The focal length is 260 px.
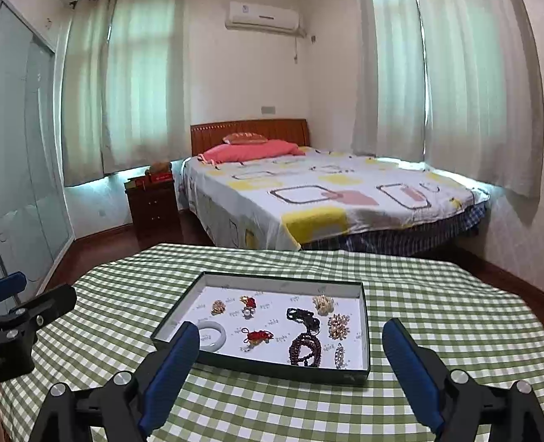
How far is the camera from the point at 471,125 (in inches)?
46.34

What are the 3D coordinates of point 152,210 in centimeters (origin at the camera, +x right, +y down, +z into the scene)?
(-108.1, -11.7, 216.4)

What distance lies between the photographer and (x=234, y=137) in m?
2.374

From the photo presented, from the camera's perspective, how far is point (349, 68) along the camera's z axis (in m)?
2.167

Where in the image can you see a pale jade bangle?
(218, 336)

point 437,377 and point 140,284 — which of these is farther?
point 140,284

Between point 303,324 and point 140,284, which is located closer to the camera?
point 303,324

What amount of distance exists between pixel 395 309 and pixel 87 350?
59.0 cm

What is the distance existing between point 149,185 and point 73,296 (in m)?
2.214

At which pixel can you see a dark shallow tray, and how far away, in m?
[255, 366], 0.303 m

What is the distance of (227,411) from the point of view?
0.256 metres

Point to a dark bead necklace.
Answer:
(306, 343)

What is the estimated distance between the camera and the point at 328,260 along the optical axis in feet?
2.109

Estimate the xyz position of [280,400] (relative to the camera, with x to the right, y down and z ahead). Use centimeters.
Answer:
(0.7, 22.6, 26.9)

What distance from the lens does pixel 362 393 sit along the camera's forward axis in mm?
265

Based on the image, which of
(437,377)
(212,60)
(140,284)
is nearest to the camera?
(437,377)

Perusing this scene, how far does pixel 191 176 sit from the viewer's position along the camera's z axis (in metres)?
2.004

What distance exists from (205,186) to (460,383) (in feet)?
5.291

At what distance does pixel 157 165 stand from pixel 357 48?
212.8 cm

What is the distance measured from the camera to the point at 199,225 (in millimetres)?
2385
